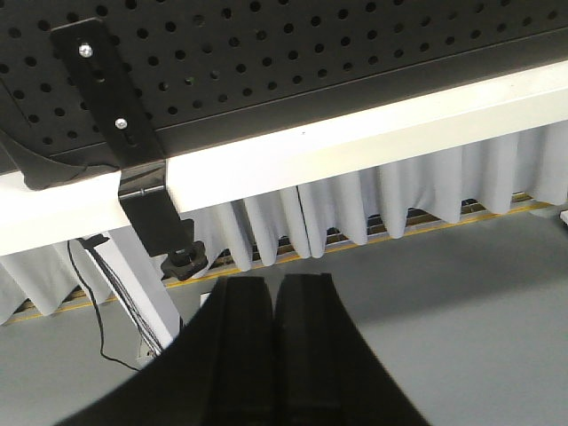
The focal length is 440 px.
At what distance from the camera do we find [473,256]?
124.1 cm

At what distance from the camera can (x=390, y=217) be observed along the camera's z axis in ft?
4.242

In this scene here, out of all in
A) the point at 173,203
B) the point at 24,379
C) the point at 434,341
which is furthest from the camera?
the point at 24,379

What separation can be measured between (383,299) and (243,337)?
117.6cm

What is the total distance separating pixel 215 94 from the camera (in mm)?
280

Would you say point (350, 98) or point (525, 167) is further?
point (525, 167)

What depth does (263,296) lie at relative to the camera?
10.2cm

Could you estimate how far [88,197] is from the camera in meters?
0.294

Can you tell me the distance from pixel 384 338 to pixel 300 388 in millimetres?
1118

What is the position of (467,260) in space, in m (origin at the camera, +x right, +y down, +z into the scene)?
(0.545, 0.186, 1.235)

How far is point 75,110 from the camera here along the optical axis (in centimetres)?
27.4

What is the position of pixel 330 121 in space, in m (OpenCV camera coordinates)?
(0.040, -0.051, 0.302)

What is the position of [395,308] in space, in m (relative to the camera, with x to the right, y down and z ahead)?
(0.324, 0.303, 1.165)

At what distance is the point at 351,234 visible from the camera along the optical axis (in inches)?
52.13

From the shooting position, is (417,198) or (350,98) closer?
(350,98)

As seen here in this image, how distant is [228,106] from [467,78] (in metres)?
0.163

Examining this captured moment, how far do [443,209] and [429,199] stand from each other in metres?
0.051

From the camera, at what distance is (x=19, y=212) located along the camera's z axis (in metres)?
0.297

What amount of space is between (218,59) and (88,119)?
92 mm

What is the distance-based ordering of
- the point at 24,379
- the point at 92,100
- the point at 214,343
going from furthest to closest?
the point at 24,379 > the point at 92,100 > the point at 214,343

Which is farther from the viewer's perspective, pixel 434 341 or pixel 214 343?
pixel 434 341

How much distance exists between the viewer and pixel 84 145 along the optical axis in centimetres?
29.1

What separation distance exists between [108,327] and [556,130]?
1.361 m
